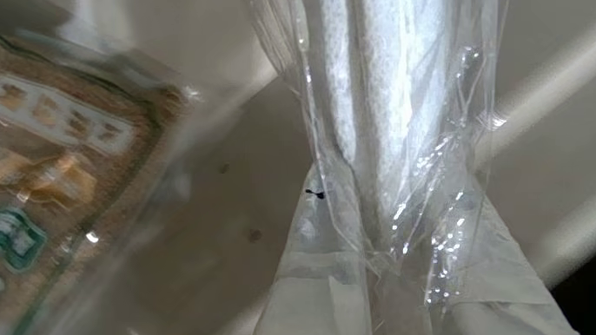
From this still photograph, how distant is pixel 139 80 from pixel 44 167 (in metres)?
0.074

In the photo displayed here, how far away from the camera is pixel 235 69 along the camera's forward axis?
368mm

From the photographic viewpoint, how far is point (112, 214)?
0.345 meters

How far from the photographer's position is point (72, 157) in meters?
0.318

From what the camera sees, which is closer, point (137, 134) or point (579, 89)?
point (579, 89)

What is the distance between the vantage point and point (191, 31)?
347mm

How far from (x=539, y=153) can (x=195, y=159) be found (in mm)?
207

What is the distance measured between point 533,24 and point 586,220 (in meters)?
0.105

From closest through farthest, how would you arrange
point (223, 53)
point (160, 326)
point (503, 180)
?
point (503, 180)
point (160, 326)
point (223, 53)

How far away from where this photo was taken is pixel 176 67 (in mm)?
354

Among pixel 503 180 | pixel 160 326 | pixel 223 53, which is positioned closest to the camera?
pixel 503 180

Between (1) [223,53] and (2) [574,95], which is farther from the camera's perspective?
(1) [223,53]

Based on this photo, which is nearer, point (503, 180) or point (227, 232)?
point (503, 180)

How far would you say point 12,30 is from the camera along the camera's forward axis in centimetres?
31.3

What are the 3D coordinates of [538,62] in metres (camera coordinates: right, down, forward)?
(0.108, -0.048, 0.252)

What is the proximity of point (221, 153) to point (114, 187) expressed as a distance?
0.065 metres

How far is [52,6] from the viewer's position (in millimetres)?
315

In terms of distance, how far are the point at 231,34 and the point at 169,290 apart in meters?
0.159

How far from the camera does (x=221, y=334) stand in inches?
10.16

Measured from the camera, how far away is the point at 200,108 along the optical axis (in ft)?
1.202

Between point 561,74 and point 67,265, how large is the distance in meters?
0.286

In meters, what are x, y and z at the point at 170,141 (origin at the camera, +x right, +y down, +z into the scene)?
(-0.077, -0.015, 0.353)

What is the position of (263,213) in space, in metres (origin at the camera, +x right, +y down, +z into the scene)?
(-0.018, 0.023, 0.292)
